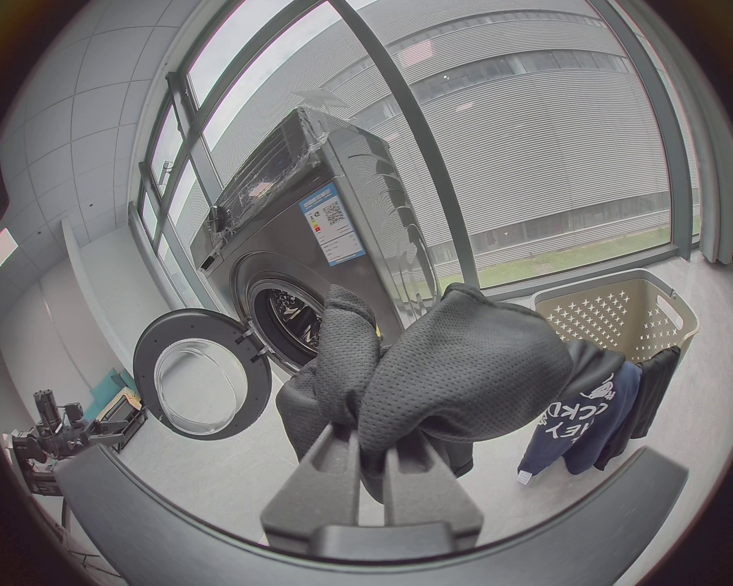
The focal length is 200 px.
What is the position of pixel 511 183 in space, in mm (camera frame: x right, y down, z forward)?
(663, -502, 715)

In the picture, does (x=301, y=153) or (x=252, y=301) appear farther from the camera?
(x=252, y=301)

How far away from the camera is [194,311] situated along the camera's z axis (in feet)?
1.511

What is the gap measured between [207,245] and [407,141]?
875 millimetres

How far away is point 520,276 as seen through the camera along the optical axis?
907 millimetres

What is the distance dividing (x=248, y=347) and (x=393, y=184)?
2.022ft

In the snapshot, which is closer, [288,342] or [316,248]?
[316,248]

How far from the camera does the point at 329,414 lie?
0.252ft

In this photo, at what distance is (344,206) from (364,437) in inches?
10.08

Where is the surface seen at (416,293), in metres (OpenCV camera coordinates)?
(0.103, 0.003, 0.409)

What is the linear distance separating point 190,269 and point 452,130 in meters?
3.117

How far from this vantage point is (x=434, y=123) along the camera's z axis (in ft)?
2.303

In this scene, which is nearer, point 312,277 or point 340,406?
point 340,406

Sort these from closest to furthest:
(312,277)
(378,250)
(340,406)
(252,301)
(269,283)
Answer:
(340,406) → (378,250) → (312,277) → (269,283) → (252,301)

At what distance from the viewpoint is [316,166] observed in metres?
0.233

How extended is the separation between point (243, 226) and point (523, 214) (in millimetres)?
1104

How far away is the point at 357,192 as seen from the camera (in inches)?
10.90

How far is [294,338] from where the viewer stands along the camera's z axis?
63.0cm

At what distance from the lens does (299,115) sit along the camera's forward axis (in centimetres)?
20.2

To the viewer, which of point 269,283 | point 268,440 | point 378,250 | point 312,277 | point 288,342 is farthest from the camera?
point 268,440

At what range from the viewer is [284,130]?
8.58 inches

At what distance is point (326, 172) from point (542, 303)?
52.1cm

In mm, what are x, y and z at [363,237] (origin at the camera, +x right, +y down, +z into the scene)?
(-6, -77, 271)
